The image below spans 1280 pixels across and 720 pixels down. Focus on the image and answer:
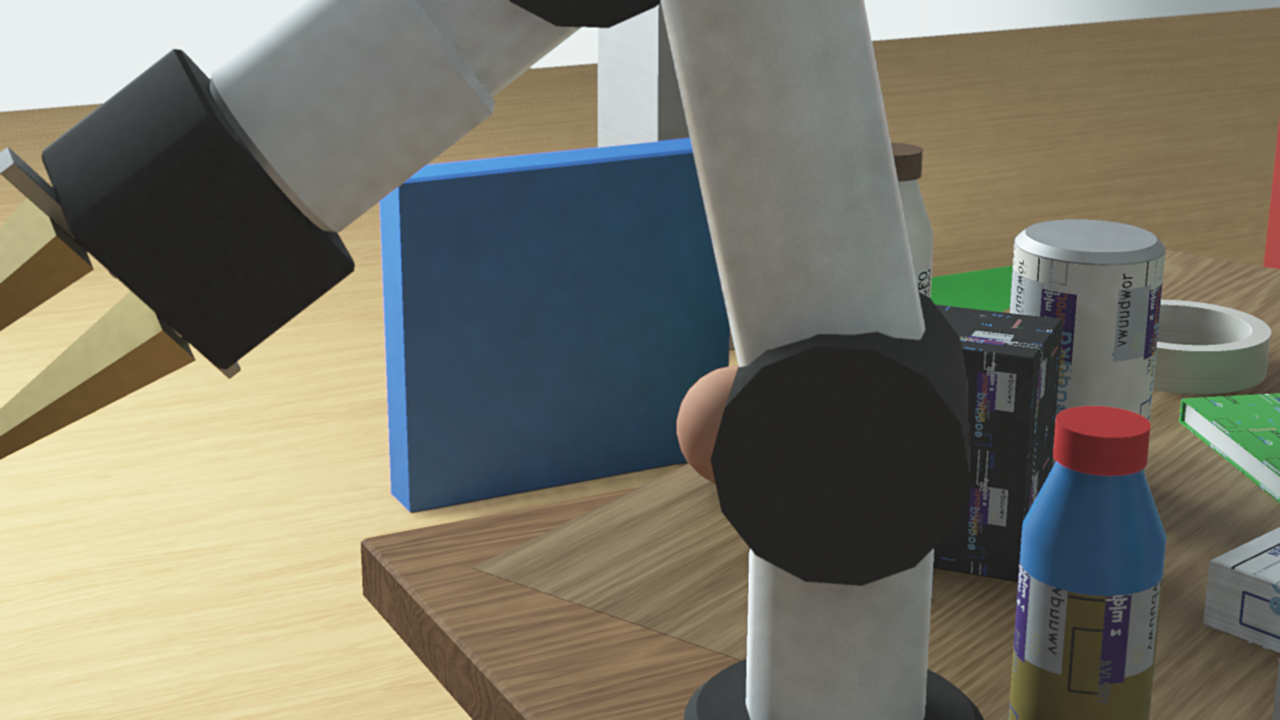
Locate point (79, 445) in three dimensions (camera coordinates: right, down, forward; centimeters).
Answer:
(-77.5, 11.8, 271.7)

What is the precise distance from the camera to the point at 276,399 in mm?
2901

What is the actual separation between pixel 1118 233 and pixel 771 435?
1.204 feet

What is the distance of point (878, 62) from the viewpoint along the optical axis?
5.716m

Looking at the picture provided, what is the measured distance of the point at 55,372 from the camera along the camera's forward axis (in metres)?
0.675

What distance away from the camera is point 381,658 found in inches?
83.10

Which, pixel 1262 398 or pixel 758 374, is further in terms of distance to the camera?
pixel 1262 398

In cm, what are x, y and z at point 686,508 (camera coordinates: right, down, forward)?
(2.1, 6.8, 89.3)

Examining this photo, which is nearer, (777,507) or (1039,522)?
(777,507)

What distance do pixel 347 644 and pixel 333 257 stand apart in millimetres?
1540

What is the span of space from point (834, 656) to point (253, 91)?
25.5 cm

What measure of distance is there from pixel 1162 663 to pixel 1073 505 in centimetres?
15.0

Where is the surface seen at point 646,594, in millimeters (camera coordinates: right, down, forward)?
(3, 96, 806)

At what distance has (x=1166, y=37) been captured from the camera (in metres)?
6.181

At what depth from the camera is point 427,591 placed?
80.9 cm

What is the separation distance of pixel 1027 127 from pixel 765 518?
4391mm

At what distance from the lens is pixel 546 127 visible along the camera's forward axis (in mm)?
4803

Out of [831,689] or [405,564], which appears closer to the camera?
[831,689]

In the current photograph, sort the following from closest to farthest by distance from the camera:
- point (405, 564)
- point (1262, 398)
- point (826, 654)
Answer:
1. point (826, 654)
2. point (405, 564)
3. point (1262, 398)

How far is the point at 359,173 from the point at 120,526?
1916mm

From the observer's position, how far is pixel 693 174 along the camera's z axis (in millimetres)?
2536

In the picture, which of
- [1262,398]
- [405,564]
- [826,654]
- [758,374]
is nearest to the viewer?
[758,374]

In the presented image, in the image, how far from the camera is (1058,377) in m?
0.846
